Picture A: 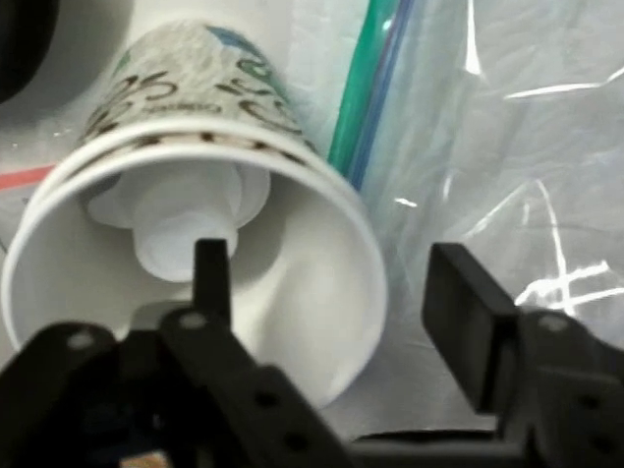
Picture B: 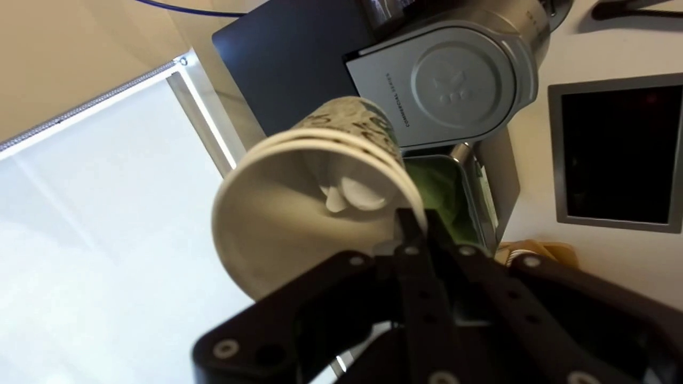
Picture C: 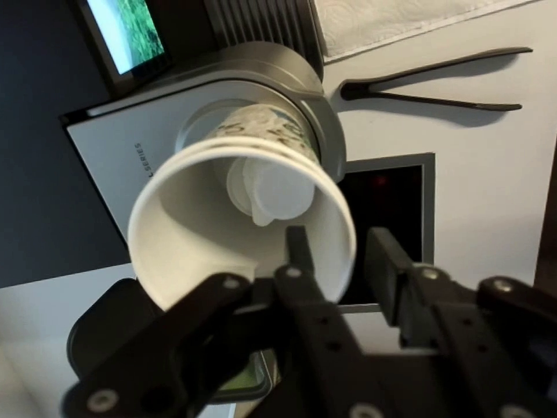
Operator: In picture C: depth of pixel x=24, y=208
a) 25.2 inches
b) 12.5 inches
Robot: b
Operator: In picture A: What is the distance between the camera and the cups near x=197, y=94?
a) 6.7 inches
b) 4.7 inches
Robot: a
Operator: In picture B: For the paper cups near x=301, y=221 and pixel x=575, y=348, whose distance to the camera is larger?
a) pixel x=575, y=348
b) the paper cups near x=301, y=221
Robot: b
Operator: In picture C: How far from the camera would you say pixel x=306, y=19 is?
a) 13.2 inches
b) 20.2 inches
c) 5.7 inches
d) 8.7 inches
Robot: b
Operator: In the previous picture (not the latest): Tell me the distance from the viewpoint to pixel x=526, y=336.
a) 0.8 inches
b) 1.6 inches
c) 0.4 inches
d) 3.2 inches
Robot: d
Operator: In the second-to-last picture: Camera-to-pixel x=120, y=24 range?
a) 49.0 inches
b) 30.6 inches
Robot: b
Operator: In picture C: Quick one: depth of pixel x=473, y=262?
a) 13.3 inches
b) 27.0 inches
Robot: b
